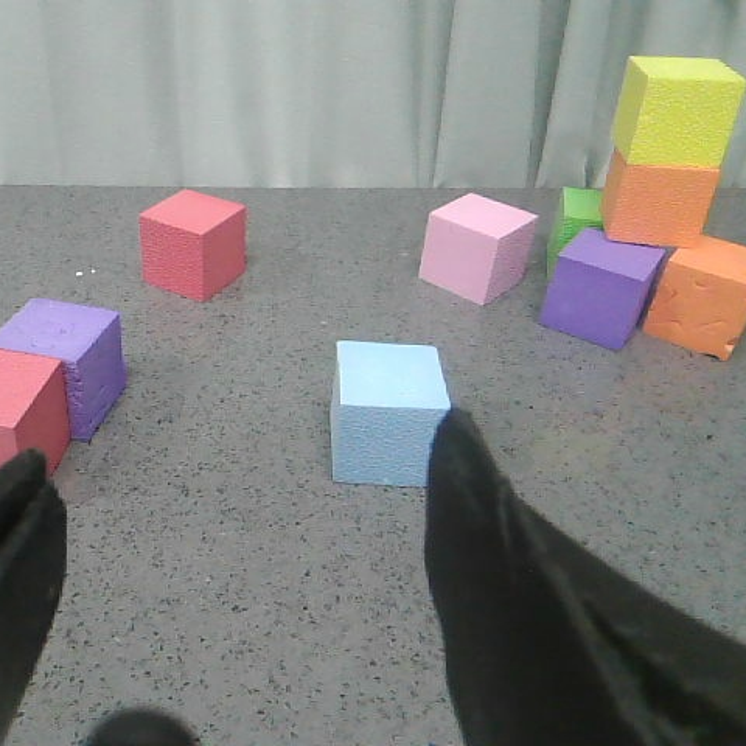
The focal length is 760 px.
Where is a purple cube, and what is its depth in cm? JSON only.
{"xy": [600, 283], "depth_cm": 54.2}
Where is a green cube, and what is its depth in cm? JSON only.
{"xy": [577, 213], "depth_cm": 61.2}
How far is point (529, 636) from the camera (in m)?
0.084
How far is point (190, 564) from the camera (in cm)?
39.1
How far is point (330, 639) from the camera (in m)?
0.358
